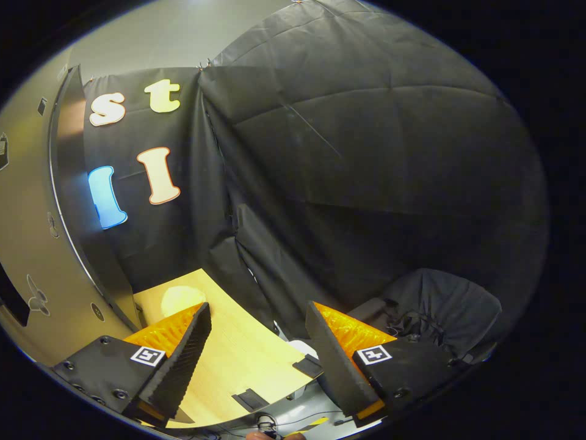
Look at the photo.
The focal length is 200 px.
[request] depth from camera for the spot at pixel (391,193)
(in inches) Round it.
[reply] ~18 inches
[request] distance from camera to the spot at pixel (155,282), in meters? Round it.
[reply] ~0.72 meters
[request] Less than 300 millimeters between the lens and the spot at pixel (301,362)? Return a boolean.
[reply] False
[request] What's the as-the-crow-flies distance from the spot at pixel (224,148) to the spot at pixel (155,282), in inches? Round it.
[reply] ~32 inches
